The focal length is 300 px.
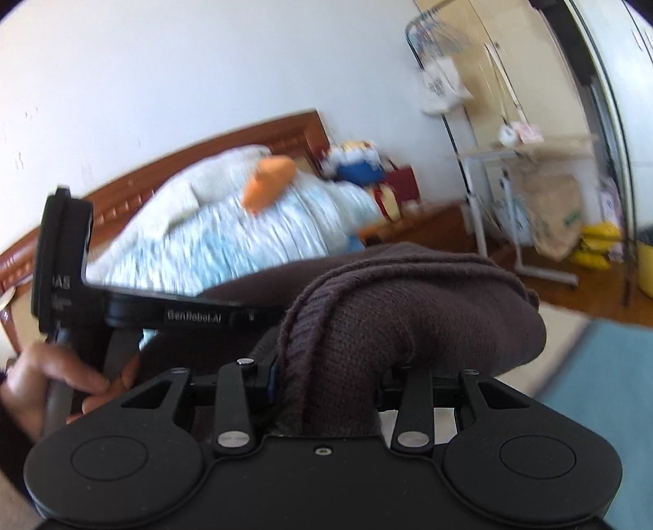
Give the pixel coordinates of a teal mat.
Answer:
(603,379)

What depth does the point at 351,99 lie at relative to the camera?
121.8cm

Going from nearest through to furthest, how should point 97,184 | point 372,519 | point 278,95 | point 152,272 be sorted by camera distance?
point 372,519, point 152,272, point 97,184, point 278,95

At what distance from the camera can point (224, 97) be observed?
100.1cm

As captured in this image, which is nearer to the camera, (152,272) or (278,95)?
(152,272)

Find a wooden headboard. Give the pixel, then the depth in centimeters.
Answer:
(203, 150), 99.7 centimeters

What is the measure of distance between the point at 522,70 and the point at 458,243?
111.0 cm

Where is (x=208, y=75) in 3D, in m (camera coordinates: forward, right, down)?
(0.955, -0.458, -0.836)

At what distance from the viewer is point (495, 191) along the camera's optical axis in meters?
1.48

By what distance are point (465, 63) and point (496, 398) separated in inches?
78.33

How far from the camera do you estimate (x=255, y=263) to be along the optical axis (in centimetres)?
55.0

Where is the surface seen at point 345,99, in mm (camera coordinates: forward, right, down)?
(1207, 104, -838)

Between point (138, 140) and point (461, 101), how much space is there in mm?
1491

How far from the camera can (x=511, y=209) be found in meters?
1.21

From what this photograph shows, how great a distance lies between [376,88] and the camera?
126.1cm

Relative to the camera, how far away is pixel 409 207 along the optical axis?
1.19 meters

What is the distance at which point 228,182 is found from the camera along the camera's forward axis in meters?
0.77

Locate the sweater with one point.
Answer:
(408, 318)

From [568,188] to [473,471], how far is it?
60.80 inches
